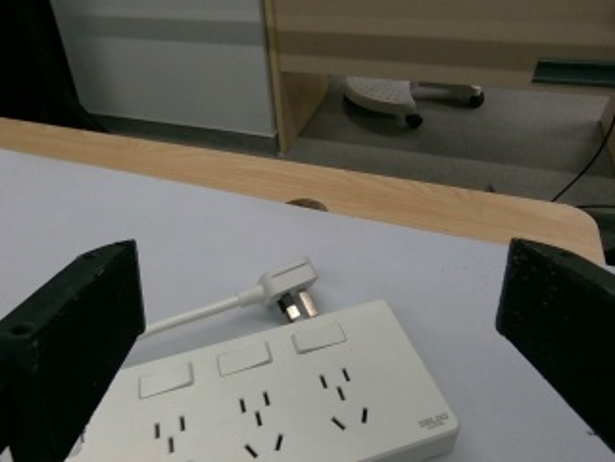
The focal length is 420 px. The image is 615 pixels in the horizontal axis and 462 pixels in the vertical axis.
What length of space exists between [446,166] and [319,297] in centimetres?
139.0

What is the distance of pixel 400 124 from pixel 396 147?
0.198 metres

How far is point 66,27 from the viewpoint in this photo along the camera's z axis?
1.552m

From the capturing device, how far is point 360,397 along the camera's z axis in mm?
216

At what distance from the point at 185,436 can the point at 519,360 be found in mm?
197

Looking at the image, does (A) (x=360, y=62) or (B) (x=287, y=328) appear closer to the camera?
(B) (x=287, y=328)

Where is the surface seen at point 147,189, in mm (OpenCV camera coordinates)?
(-161, -41, 410)

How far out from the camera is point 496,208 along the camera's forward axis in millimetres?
401

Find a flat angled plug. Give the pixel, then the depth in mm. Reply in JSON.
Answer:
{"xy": [285, 289], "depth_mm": 266}

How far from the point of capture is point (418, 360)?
0.758 ft

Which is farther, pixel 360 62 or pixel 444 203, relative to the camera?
pixel 360 62

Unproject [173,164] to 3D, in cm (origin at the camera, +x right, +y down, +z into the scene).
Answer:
(-15.9, -7.9, 48.7)

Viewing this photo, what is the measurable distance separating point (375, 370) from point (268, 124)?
1447 mm

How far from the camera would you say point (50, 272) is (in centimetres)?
32.7

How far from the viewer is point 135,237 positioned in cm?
35.6

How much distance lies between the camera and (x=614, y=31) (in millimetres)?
1149

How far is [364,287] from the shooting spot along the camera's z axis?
0.304 metres

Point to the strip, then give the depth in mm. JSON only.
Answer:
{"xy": [281, 405], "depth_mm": 213}

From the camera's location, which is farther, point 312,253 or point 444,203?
point 444,203
